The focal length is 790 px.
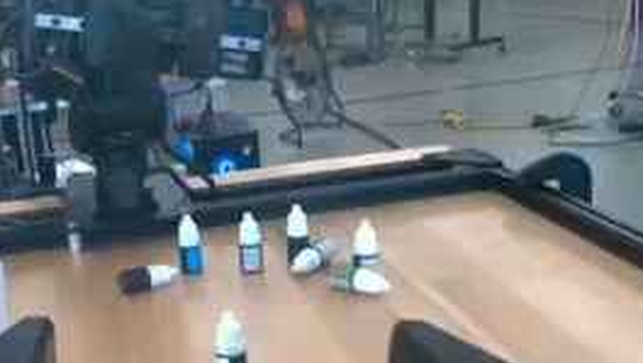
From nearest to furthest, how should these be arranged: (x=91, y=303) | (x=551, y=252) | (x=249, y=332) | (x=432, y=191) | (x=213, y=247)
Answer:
(x=249, y=332) < (x=91, y=303) < (x=551, y=252) < (x=213, y=247) < (x=432, y=191)

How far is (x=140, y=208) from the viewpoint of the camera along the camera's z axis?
29.28 inches

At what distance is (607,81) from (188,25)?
14.103 ft

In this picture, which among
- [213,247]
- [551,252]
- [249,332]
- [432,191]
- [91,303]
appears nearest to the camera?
[249,332]

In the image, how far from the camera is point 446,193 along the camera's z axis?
0.823 meters

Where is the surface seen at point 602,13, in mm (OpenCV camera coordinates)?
(1610, -983, 5167)

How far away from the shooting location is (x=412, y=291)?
0.602 meters

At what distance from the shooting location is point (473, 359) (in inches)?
3.73

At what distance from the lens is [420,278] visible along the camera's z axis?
62.6 centimetres

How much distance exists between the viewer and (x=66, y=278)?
2.132 ft

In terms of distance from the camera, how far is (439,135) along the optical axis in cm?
402.4

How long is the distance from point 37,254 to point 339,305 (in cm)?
30.4

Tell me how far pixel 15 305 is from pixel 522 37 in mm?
4865

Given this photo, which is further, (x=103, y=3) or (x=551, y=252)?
(x=551, y=252)

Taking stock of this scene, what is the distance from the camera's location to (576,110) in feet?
14.467

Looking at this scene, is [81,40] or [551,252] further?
[551,252]

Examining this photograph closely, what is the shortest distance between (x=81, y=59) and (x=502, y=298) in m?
0.360

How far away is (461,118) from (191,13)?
12.323ft

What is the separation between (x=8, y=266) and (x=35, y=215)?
9.3cm

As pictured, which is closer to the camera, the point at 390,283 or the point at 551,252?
the point at 390,283

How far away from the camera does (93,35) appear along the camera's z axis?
0.566 metres

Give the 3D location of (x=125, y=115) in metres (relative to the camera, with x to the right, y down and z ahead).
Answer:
(-0.176, -0.060, 0.690)

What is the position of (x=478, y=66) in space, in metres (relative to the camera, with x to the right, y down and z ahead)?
(0.879, -0.663, 4.955)
